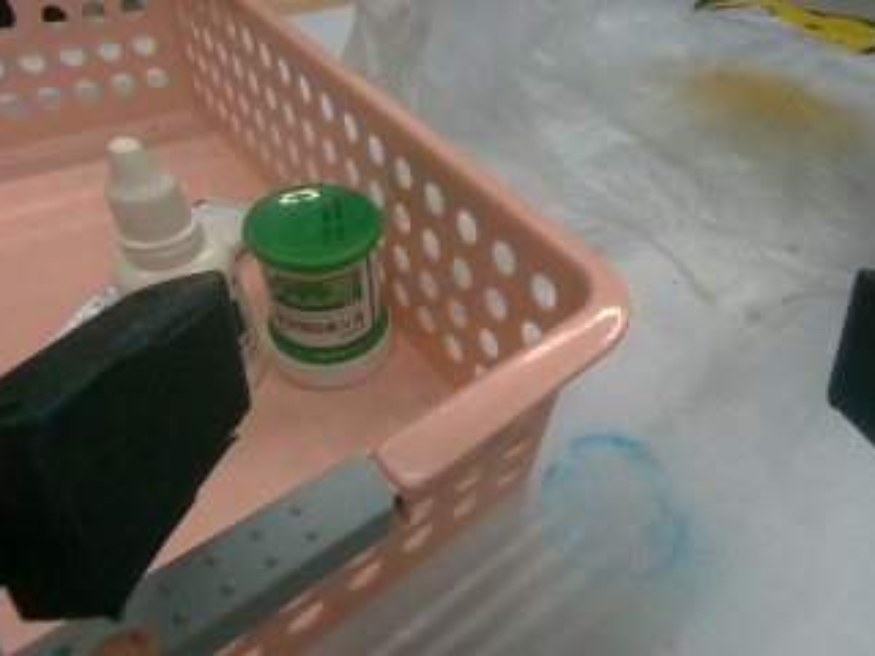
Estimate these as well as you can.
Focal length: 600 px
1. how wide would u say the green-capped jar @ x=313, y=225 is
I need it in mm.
That'd be about 32 mm.
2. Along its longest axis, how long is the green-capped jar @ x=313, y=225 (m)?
Somewhere around 0.064 m.
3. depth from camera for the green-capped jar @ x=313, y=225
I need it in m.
Approximately 0.172 m.
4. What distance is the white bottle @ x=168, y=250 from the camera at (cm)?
I'd say 15.1 cm.
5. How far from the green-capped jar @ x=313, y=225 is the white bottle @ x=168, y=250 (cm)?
Estimated: 3.8 cm.
